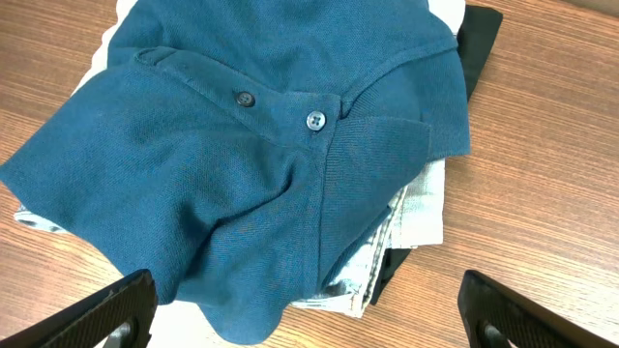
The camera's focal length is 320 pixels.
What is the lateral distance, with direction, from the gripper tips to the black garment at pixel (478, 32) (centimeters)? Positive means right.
13.1
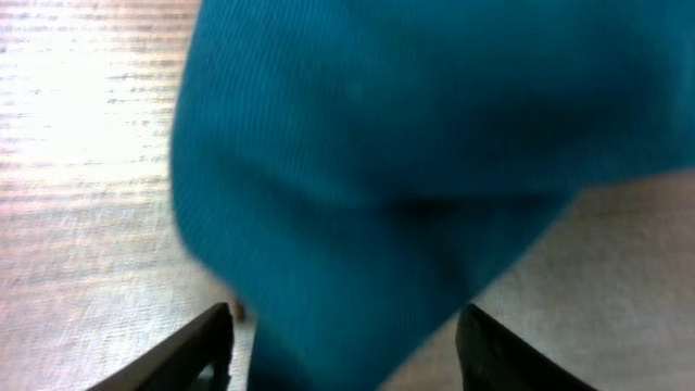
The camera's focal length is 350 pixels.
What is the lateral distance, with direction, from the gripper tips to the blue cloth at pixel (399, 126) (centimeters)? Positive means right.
1.5
